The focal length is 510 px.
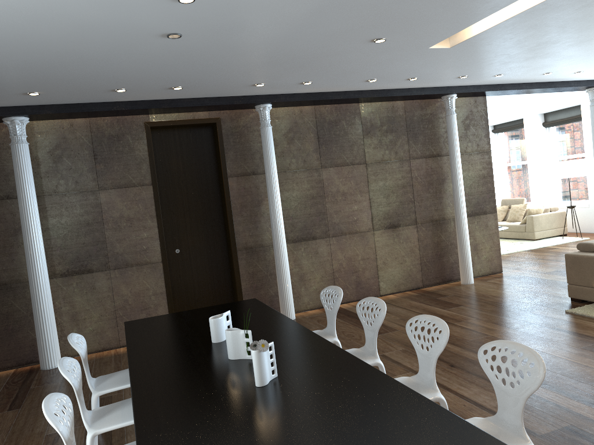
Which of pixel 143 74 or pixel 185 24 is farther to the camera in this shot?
pixel 143 74

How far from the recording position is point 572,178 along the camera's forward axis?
1256 cm

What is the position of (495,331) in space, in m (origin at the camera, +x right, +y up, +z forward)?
(2.09, -1.15, 5.42)

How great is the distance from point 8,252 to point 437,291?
18.8 feet

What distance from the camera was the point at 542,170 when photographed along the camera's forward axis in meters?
13.1

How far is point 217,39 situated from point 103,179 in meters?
2.98

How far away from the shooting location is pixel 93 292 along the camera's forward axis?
638cm

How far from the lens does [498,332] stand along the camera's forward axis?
17.6 feet

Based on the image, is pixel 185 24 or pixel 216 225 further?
pixel 216 225

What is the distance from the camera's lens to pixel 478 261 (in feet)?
27.3

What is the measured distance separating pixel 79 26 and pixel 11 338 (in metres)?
4.15

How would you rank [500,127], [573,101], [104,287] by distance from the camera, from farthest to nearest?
[500,127]
[573,101]
[104,287]

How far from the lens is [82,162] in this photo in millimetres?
6314

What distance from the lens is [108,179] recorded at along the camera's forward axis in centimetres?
642

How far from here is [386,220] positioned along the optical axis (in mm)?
7740

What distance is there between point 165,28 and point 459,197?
17.8 feet

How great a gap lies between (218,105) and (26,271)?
3055 mm

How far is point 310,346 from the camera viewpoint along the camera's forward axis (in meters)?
3.16

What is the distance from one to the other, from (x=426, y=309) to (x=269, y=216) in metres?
2.43

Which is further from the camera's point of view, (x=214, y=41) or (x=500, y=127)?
(x=500, y=127)

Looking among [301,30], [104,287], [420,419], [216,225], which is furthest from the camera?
[216,225]

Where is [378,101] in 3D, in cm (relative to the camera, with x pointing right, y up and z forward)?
(120, 179, 760)

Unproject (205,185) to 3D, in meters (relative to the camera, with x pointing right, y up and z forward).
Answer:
(-1.25, 0.51, 7.06)
